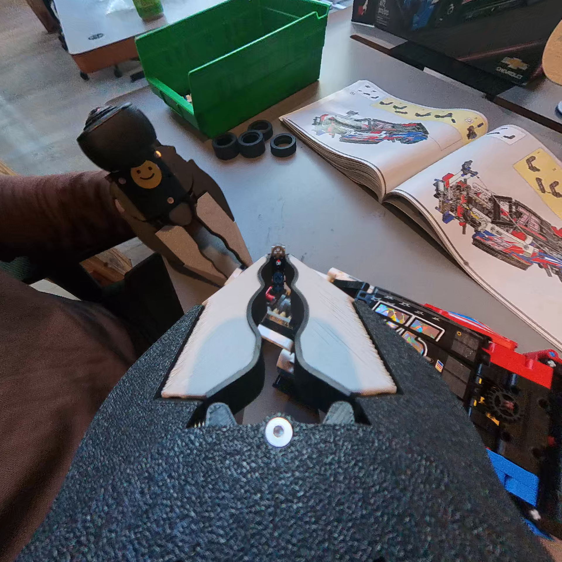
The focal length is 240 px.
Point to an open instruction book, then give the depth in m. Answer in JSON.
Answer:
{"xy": [395, 152], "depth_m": 0.308}

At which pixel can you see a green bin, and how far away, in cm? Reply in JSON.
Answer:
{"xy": [231, 61], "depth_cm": 35.5}

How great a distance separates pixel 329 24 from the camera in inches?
23.75

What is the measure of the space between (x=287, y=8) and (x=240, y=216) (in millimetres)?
451

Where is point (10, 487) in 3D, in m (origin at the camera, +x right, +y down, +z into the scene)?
(-0.194, 0.148, 0.170)

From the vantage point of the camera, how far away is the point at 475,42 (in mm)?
425

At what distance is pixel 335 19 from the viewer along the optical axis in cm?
61.5

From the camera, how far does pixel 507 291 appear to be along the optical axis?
0.245m

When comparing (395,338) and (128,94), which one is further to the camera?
(128,94)

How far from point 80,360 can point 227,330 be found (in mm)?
260

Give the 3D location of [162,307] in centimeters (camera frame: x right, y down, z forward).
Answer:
(-18.8, 4.2, 37.4)

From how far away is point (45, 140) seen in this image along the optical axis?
6.420 ft

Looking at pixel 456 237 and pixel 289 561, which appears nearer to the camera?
pixel 289 561

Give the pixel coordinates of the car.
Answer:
(426, 349)

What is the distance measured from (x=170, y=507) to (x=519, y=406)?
0.620ft

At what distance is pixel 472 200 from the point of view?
27.3cm

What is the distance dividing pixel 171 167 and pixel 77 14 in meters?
0.845

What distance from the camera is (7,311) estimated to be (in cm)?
22.5

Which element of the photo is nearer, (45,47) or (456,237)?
(456,237)

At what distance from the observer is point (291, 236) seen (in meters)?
0.310

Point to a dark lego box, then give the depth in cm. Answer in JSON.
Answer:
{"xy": [456, 39], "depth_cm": 44.6}
